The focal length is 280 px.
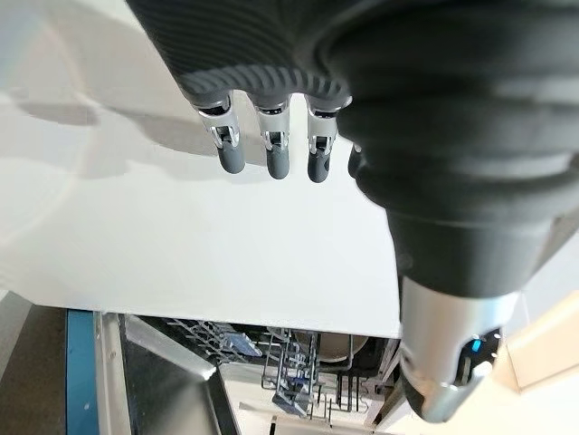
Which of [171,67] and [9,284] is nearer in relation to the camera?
[171,67]

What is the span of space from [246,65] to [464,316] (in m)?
0.080

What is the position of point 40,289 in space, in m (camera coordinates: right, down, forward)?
(-0.352, 0.077, 0.390)

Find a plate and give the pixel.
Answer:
(339,349)

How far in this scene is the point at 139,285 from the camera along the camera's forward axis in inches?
13.67

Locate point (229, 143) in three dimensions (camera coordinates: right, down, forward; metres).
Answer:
(-0.035, -0.047, 0.148)

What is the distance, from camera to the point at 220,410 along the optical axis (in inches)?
27.05

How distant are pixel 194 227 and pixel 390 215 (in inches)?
8.54

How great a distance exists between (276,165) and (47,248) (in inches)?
11.54

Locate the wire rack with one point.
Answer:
[298, 371]

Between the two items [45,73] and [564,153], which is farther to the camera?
[45,73]

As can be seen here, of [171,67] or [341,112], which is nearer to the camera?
[341,112]

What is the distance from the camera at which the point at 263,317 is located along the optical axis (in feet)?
1.210

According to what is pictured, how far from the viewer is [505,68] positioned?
0.039 m

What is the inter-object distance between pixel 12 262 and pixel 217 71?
0.415 metres

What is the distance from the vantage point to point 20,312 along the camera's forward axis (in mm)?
461

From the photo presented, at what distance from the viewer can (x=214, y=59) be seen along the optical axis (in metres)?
0.074

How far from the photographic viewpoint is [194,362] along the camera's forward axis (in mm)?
648

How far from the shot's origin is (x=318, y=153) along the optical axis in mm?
164
